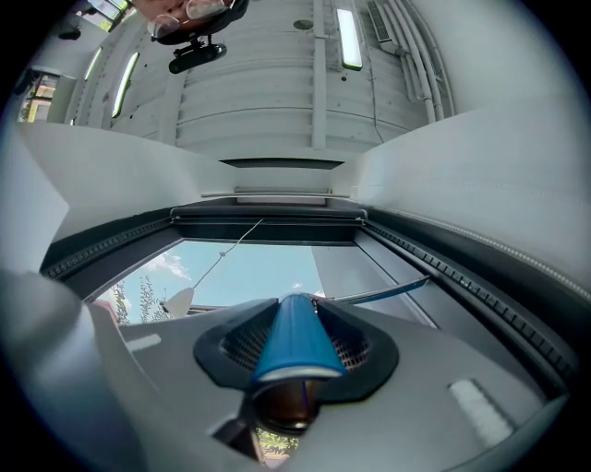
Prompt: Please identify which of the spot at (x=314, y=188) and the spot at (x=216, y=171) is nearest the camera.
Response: the spot at (x=216, y=171)

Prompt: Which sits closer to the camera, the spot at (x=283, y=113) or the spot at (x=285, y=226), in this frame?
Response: the spot at (x=285, y=226)

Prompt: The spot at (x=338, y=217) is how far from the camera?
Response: 42.6 cm

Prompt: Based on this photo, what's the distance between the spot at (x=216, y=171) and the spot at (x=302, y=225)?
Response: 69.9 cm

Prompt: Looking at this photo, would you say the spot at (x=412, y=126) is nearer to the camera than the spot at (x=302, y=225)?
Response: no

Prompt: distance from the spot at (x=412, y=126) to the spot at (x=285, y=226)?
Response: 213.4 cm

